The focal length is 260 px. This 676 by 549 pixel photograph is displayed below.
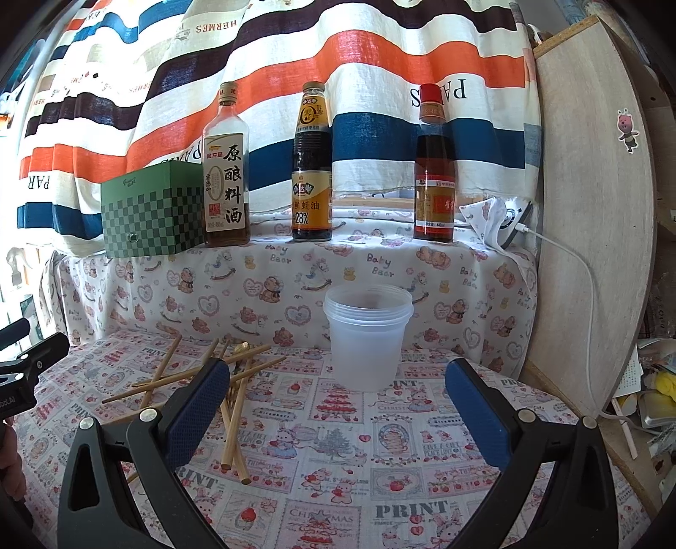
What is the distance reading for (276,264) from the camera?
334 millimetres

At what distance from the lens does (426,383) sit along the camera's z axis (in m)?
0.28

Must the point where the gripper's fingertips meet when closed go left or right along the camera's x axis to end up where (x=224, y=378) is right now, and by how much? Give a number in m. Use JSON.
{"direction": "left", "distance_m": 0.049}

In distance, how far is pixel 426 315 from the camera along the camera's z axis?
1.145 ft

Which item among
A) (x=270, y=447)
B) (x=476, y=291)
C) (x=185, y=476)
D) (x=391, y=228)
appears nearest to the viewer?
(x=185, y=476)

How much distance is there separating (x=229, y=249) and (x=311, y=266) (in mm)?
117

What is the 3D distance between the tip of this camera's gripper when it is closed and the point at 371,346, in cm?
13.0

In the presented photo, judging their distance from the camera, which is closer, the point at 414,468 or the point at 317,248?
the point at 414,468

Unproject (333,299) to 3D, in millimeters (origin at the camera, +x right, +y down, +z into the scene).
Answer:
(-5, 16, 294)

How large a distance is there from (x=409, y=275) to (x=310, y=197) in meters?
0.17

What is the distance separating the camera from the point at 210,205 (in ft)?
1.06

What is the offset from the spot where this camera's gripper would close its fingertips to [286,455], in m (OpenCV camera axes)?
(-0.045, 0.110, 0.055)

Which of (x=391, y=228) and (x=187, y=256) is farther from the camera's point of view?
(x=391, y=228)

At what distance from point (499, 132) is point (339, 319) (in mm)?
377

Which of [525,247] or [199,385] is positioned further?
[525,247]

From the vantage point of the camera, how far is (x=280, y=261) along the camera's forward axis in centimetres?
33.2

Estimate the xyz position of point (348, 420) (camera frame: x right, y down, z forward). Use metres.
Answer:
(0.011, 0.134, 0.230)

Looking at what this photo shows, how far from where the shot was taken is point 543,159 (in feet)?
0.85

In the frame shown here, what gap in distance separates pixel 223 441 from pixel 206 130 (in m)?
0.39

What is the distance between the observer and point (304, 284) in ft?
1.12

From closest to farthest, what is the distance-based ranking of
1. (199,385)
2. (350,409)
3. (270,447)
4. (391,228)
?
1. (199,385)
2. (270,447)
3. (350,409)
4. (391,228)

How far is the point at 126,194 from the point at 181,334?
0.24m

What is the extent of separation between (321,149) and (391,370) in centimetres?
29.9

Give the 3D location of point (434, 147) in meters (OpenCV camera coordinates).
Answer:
(0.143, -0.204, 0.326)

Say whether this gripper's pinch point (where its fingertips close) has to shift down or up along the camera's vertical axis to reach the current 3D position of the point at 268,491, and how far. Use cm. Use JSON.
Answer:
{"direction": "down", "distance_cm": 12.0}

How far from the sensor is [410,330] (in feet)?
1.17

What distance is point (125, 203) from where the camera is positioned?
0.28m
